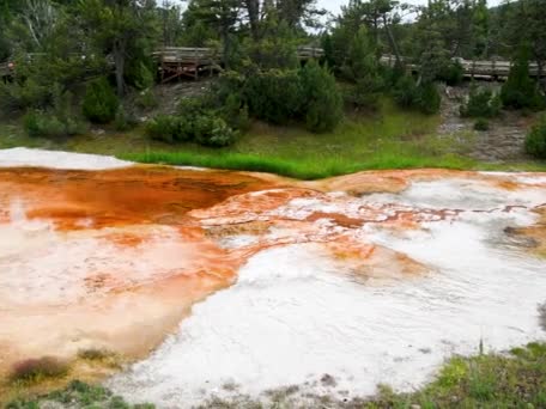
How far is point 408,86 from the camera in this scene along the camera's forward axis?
852 inches

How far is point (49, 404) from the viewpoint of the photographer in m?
5.12

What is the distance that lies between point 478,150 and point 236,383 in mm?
14633

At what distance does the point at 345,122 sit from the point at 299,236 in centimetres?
1130

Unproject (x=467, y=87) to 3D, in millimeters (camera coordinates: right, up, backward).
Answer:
(8628, 5181, -24827)

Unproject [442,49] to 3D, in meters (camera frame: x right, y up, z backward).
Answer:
(6.83, 6.26, -22.56)

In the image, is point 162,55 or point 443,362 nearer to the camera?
point 443,362

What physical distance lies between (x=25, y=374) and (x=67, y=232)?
4.49 metres

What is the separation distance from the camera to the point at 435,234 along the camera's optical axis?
32.4 feet

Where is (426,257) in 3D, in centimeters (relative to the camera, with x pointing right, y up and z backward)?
(243, -84, -882)

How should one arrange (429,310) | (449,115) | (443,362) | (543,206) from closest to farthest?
(443,362) < (429,310) < (543,206) < (449,115)

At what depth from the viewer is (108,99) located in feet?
65.0

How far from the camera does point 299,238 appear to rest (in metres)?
9.65

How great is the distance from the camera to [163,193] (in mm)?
13038

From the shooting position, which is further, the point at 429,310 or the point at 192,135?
the point at 192,135

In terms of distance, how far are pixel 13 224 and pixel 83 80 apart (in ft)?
43.6

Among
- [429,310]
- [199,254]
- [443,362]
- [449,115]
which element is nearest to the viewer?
[443,362]

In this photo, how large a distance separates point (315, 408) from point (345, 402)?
1.00 ft

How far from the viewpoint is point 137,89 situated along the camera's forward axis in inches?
874

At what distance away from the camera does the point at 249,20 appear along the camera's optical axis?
2062 centimetres

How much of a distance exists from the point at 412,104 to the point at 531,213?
11452 millimetres

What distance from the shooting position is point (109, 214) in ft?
36.2

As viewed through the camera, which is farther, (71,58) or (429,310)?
(71,58)
